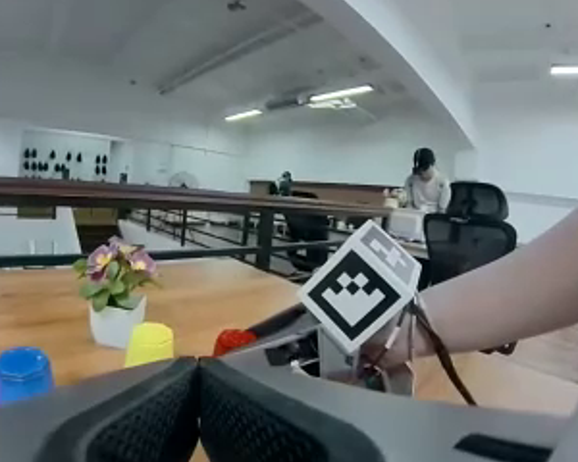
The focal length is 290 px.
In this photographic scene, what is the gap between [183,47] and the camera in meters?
3.72

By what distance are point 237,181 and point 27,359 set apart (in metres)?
5.33

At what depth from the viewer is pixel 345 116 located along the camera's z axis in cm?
522.3

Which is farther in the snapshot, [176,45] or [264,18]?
[176,45]

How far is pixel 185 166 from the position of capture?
485.4cm

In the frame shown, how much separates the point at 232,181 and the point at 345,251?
525.9 centimetres

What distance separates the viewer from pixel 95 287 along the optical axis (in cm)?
30.7

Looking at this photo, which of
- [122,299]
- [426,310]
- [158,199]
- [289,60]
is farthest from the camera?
[289,60]

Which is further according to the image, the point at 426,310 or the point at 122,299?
the point at 122,299

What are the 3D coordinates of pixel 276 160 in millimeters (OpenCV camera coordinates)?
(-202, -1300, 5362)

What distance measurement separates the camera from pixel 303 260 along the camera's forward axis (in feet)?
9.99

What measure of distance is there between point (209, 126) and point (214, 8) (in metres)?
2.40

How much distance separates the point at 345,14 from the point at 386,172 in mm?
3714

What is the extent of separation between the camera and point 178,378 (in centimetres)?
8.8

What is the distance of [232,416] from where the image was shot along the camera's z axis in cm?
8.5

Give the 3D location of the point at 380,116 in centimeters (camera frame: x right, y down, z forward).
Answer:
(167.8, -197.7, 507.9)

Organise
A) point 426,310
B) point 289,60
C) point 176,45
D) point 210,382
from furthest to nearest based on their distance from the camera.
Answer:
point 289,60
point 176,45
point 426,310
point 210,382

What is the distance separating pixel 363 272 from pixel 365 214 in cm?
179.5

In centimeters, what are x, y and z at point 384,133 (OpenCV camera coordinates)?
(169.8, -164.5, 503.8)

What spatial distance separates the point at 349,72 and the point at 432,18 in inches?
73.32

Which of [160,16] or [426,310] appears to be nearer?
[426,310]

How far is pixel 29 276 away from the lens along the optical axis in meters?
0.47

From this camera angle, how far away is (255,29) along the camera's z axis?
11.286 ft
